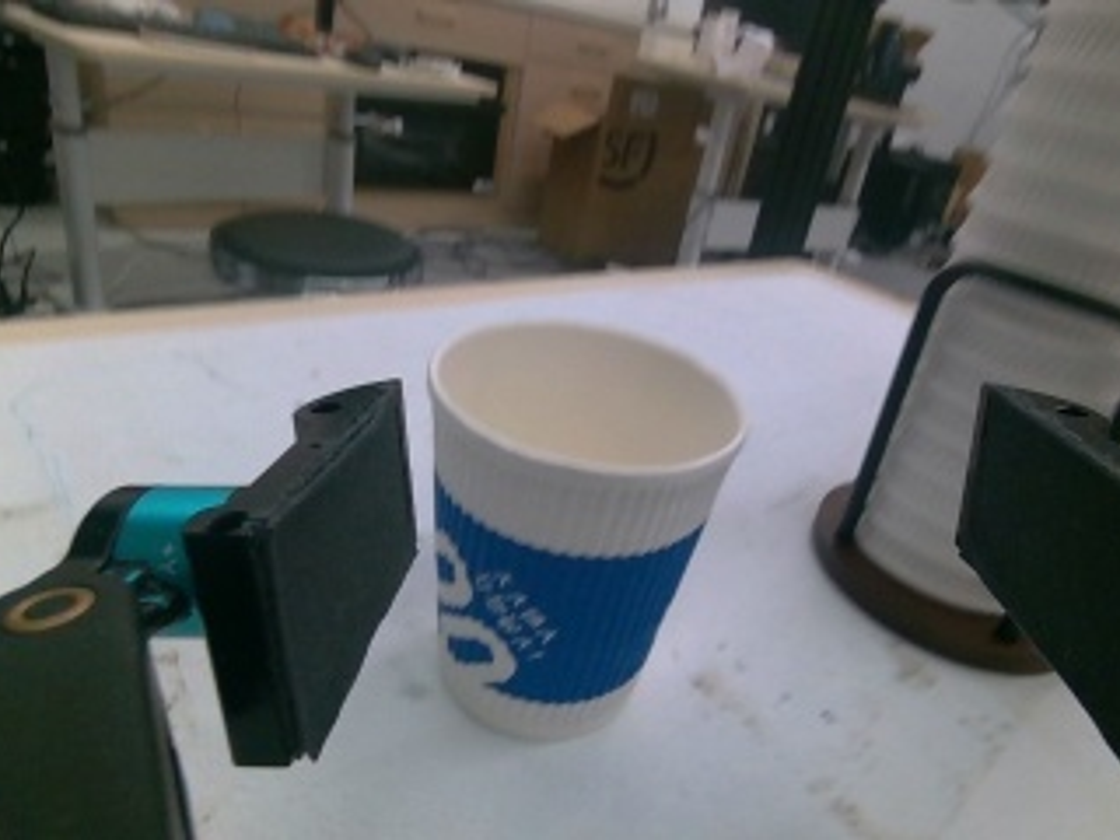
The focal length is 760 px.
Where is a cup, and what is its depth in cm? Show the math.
Pixel: (586, 421)
Opposite edges: (588, 327), (588, 729)
Span in the image = 729 - 327 = 402 px
Physical span ≈ 10.8 cm
Distance = focal length × physical span / span in the image = 760 × 10.8 / 402 = 20.4 cm
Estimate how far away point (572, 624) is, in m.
0.17
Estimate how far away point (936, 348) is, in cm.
25.5
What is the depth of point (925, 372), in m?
0.26
